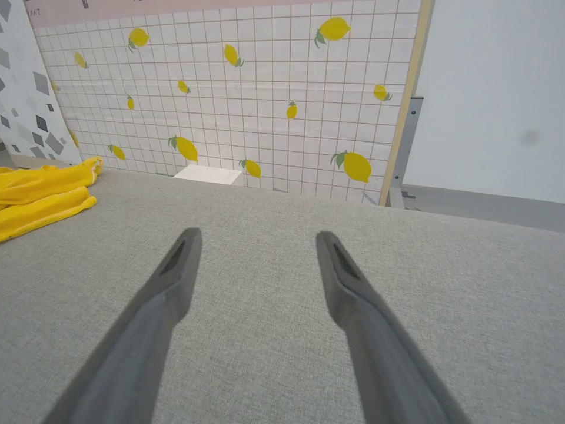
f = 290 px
Query: Checking: how far is the surface at (341, 186) from my camera right now in centimeters?
Result: 93.7
Query: How far are the surface at (346, 318) and the surface at (102, 394) from each other in centimeters?
Result: 6.1
Query: depth of the surface at (383, 328)
(in centimeters)
Result: 7.1
Query: Is the surface at (104, 319) less than 9.8 cm from the camera? (yes/no)
Result: no
